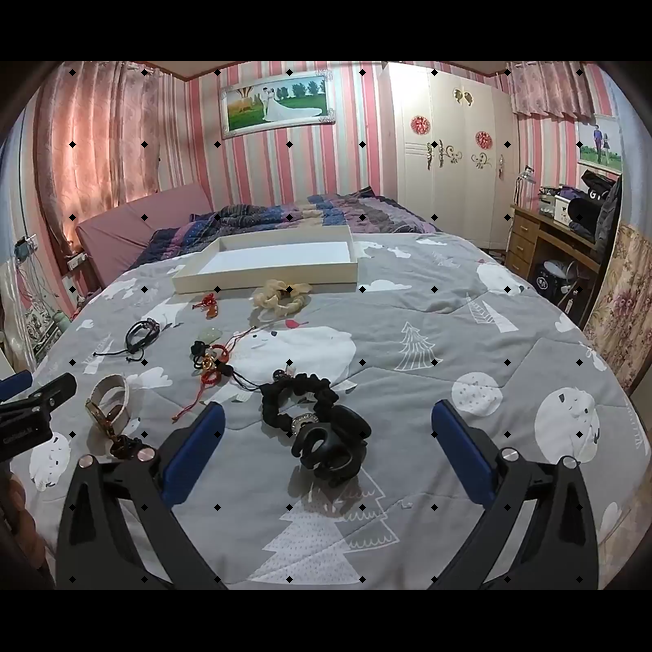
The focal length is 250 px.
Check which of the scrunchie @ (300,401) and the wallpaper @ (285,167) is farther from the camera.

the wallpaper

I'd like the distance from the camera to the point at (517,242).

1763 mm

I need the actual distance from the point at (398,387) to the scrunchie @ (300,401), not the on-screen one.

90 mm

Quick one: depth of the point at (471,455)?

69 mm

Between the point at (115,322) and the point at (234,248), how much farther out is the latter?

224 mm

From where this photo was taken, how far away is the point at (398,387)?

219 mm

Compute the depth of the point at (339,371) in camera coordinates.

241 mm

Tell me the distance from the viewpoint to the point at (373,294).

355 mm

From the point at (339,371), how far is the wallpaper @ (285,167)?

3005 mm

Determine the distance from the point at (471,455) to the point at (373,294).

302 mm

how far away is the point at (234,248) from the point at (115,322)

336 mm

